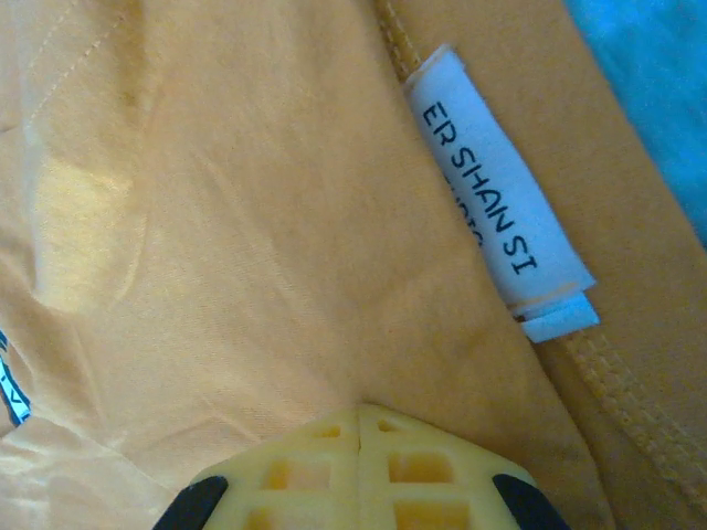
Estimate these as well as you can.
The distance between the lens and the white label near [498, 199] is 7.2 cm.
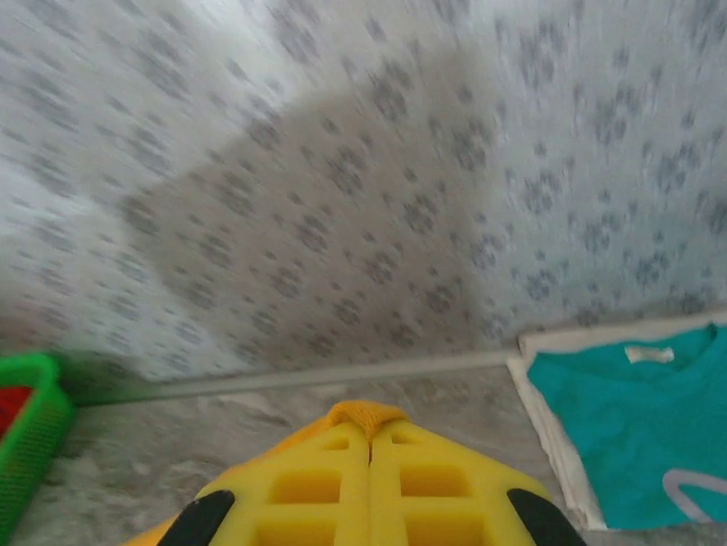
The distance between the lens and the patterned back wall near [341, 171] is 41.6 cm.
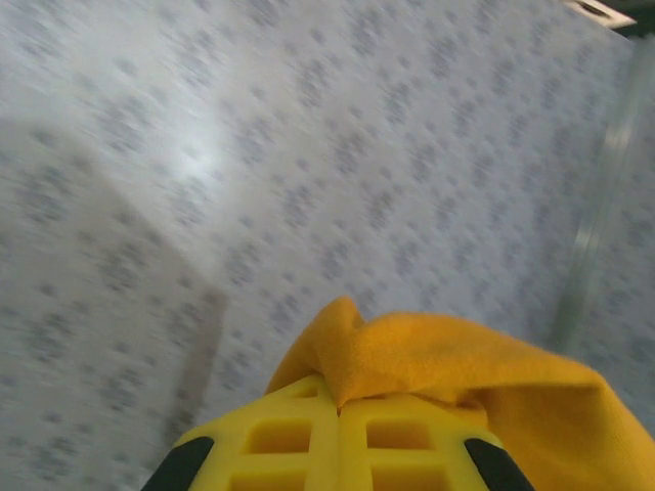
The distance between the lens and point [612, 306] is 67.9 cm.
